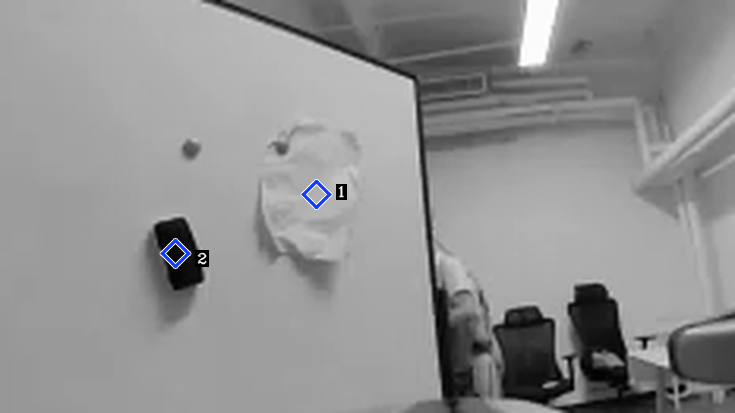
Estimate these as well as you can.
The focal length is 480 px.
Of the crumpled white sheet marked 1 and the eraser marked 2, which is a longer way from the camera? The crumpled white sheet
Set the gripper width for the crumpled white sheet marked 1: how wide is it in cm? 18 centimeters
